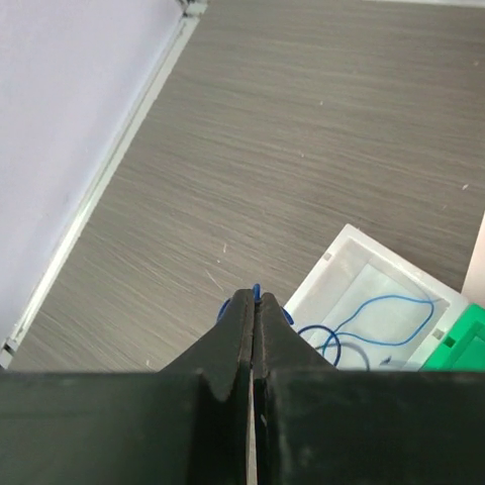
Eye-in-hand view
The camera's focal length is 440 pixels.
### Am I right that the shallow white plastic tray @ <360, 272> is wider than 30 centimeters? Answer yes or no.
no

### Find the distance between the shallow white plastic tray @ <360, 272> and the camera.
0.448 meters

